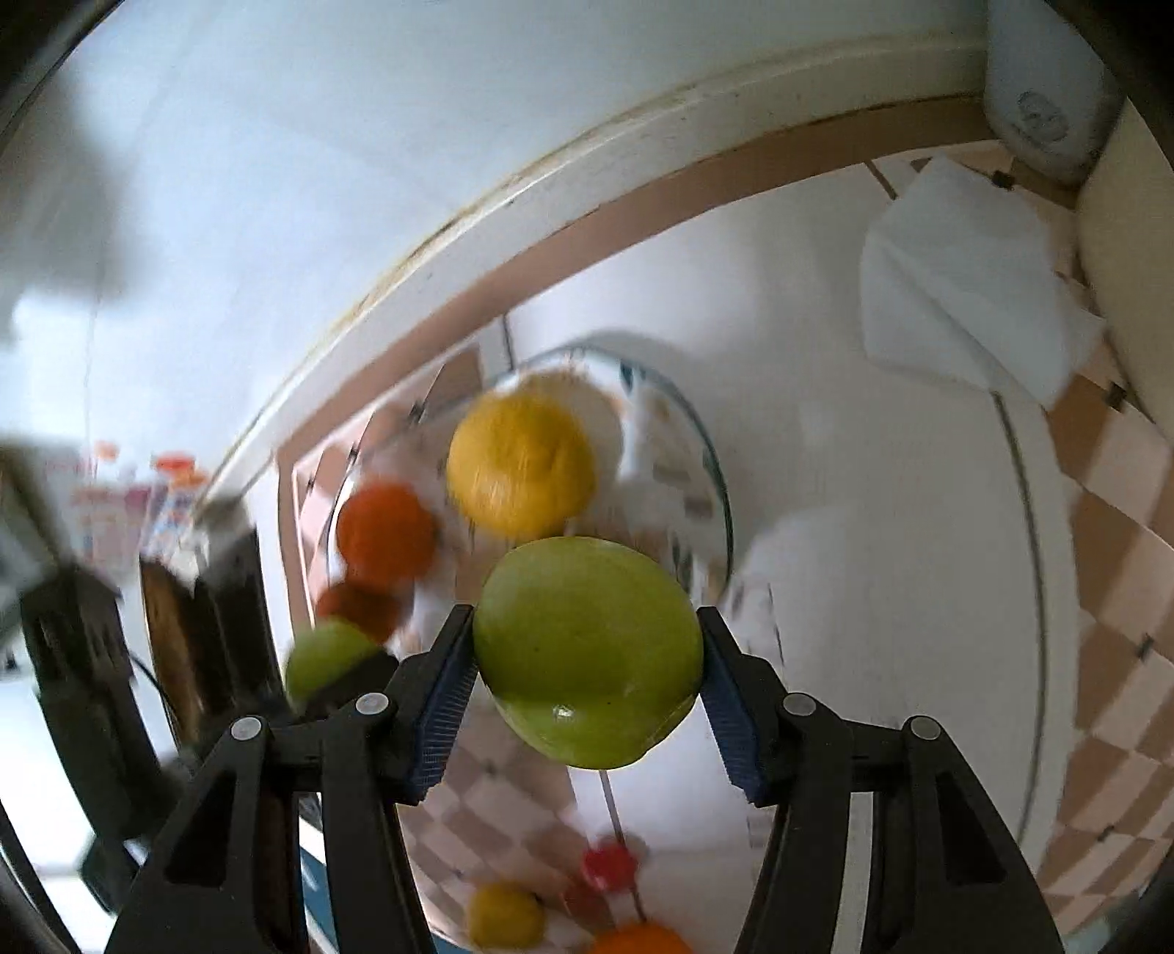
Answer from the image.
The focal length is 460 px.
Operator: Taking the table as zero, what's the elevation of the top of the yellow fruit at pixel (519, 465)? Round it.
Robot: approx. 7 centimeters
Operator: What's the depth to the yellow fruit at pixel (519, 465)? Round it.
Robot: approx. 17 centimeters
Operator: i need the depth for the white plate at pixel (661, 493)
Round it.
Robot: approx. 19 centimeters
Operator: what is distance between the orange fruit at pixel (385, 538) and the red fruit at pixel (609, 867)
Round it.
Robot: approx. 22 centimeters
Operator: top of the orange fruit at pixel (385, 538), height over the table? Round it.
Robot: approx. 6 centimeters
